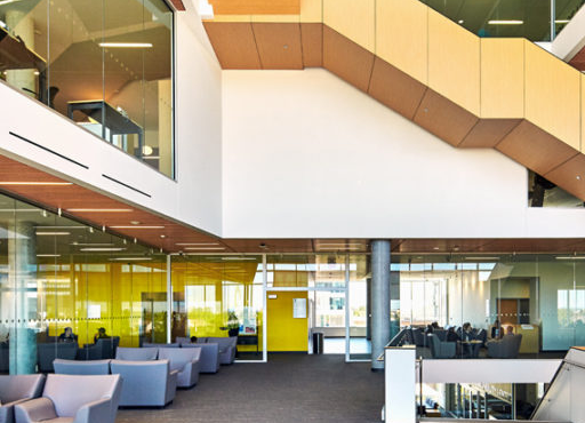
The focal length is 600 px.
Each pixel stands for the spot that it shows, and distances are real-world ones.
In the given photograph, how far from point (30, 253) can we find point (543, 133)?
9593 mm

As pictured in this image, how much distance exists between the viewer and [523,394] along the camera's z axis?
19636mm

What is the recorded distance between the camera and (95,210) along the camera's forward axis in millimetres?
9662

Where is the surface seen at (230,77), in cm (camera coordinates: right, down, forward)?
(-148, -321, 1453)

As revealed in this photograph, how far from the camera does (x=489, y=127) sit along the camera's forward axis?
1240cm

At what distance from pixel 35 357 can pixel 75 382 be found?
193cm

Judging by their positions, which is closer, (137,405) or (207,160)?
(137,405)

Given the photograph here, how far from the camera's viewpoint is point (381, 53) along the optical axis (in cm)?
1209

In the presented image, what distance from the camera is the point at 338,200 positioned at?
1423 cm

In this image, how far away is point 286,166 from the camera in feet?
47.1

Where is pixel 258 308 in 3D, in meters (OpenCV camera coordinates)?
(-0.96, 2.79, 17.23)

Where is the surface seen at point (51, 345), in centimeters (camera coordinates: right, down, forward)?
(-396, 222, 1005)

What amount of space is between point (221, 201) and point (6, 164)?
771cm

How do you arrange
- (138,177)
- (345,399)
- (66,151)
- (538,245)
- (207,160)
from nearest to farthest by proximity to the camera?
(66,151)
(138,177)
(345,399)
(207,160)
(538,245)

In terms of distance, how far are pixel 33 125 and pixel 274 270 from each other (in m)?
11.6

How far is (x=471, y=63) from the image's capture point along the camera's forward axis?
39.0 feet

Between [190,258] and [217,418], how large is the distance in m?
8.30

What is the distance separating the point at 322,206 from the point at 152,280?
190 inches

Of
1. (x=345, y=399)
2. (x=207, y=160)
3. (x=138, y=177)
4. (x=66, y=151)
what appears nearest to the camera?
(x=66, y=151)

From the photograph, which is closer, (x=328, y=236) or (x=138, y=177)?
(x=138, y=177)

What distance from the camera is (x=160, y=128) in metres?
10.2

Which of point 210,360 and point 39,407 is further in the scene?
point 210,360

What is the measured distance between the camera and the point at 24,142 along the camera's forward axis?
611 centimetres
